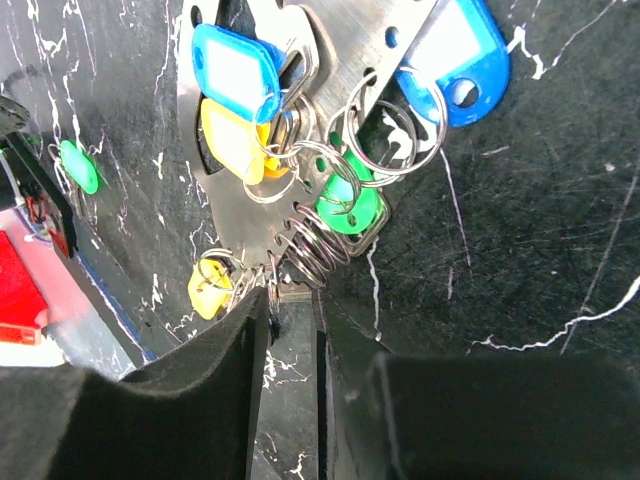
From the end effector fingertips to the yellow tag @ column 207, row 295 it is 8.1 cm.
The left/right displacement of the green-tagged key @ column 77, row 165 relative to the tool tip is 14.3 cm to the left.
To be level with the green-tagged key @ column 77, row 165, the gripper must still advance 14.2 cm.
